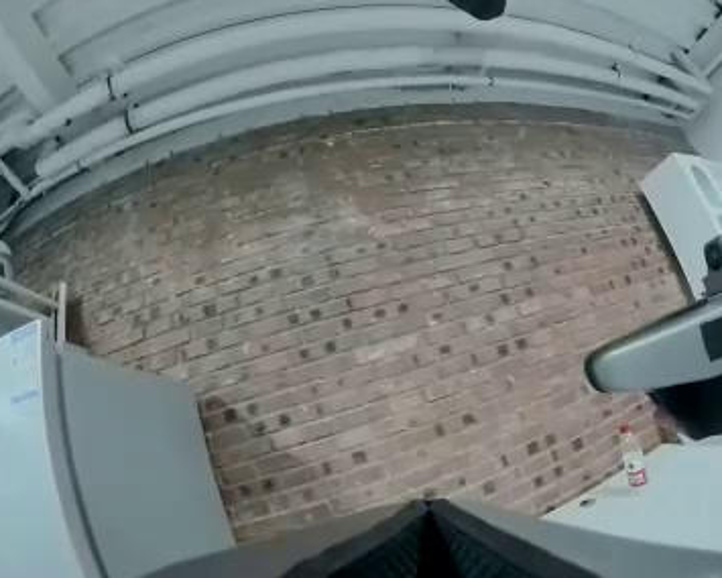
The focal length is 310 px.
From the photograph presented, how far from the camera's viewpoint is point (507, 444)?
839 millimetres

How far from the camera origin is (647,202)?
127.2 centimetres

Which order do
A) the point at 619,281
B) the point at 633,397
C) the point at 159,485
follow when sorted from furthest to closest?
the point at 619,281 > the point at 633,397 > the point at 159,485

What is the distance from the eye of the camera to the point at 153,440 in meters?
0.584

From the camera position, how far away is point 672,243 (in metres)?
1.088

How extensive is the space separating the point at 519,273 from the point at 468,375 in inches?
17.87

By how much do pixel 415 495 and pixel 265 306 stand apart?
782 millimetres

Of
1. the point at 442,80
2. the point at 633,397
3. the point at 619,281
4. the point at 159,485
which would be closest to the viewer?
the point at 159,485

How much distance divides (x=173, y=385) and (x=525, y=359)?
1101 millimetres

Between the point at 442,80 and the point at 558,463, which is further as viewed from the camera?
the point at 442,80

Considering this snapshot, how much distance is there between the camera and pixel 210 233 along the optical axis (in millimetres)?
1155

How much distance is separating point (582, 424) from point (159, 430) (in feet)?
4.278

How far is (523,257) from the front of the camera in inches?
43.56

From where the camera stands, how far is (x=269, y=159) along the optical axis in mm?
1287

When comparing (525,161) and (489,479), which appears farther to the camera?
(525,161)

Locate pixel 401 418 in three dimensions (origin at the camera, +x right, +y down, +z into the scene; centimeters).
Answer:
(11.9, 39.8, 88.7)

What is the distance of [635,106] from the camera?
1.516m

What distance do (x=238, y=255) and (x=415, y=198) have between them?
689 mm

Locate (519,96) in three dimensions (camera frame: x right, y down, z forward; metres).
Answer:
(0.809, -1.096, 1.468)

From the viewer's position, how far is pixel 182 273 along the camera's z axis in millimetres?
1095

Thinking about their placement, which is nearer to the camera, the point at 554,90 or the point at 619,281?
the point at 619,281

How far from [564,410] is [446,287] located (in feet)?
2.027

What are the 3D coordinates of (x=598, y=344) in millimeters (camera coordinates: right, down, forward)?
(922, 187, 967)
